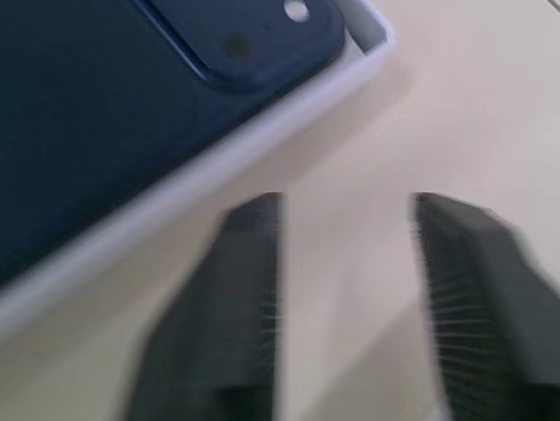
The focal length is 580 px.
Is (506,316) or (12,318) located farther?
(12,318)

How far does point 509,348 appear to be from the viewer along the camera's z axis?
0.207ft

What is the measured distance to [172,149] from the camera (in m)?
0.120

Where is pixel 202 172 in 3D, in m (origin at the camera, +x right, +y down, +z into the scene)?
(-0.017, -0.008, 0.125)

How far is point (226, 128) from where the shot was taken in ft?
0.412

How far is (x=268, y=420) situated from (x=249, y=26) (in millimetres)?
91

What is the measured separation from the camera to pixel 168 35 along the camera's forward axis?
0.422 ft

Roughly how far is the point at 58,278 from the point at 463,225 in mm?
77

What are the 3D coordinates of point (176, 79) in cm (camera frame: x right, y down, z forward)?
(-2.3, -2.9, 12.5)

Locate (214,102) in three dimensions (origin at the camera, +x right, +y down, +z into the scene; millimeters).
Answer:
(-14, -24, 125)

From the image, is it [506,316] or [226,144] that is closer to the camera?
[506,316]

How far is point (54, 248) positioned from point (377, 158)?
0.261 ft

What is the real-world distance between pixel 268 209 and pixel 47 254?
47mm

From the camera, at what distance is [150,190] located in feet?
0.389

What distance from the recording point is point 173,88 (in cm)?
12.5

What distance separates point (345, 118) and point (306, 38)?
0.026 m

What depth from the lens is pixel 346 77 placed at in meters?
0.142

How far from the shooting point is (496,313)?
6.6 centimetres

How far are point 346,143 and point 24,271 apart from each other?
80 millimetres

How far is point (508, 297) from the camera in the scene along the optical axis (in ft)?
0.221
